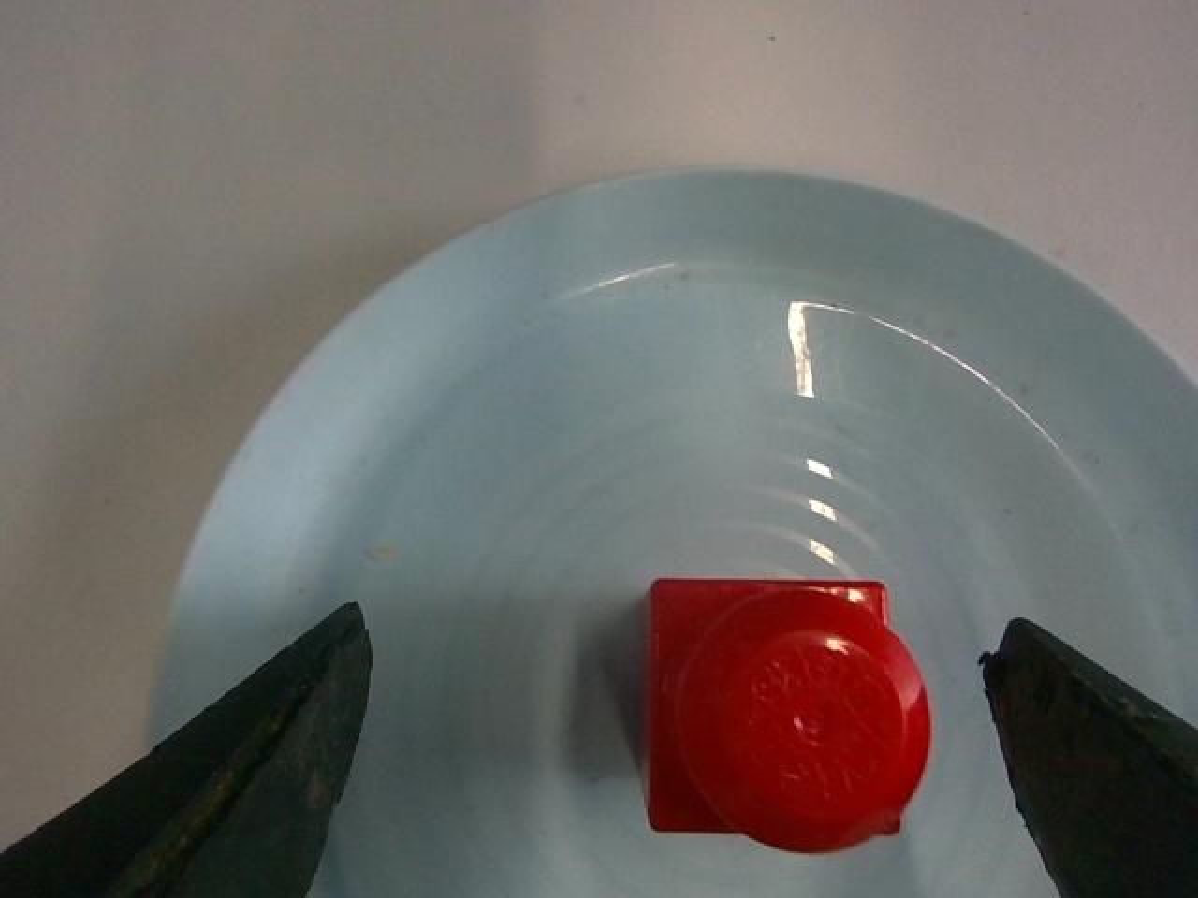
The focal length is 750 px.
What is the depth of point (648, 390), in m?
0.145
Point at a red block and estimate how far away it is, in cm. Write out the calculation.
Pixel: (787, 721)
Edge pixels: (788, 580), (788, 850)
Size in pixels = 850 − 580 = 270 px
True size ≈ 2.7 cm
Distance = focal length × true size / size in pixels = 750 × 2.7 / 270 = 7.5 cm
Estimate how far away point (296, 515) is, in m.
0.130
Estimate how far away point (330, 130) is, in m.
0.166
